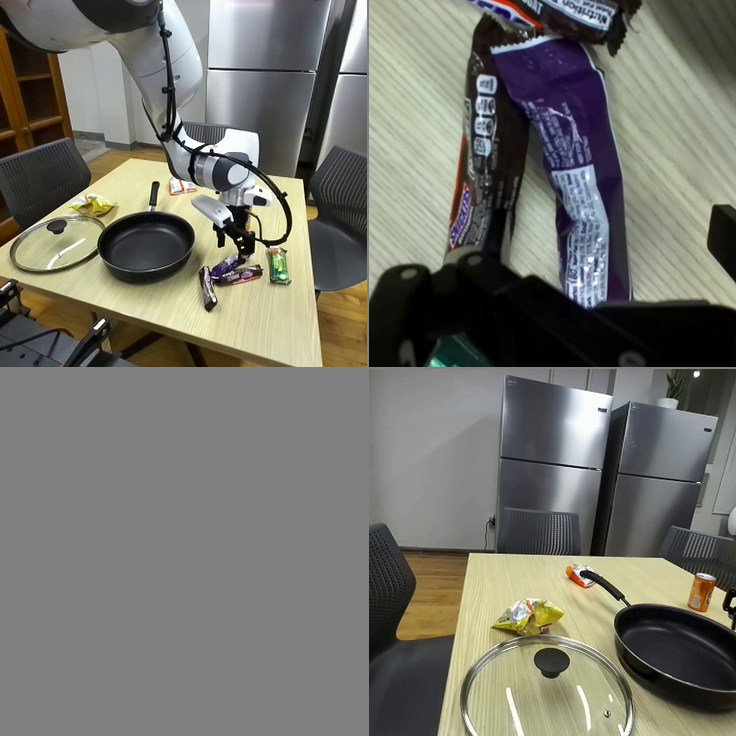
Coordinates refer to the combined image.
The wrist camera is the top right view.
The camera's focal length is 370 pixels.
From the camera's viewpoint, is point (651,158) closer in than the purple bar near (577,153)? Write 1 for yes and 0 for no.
0

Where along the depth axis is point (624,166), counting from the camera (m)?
0.186 m

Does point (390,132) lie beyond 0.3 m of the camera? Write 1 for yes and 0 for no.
0

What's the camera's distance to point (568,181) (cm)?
15.9 cm

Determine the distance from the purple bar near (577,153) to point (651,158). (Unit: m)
0.048 m

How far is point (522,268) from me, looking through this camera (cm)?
20.4 cm

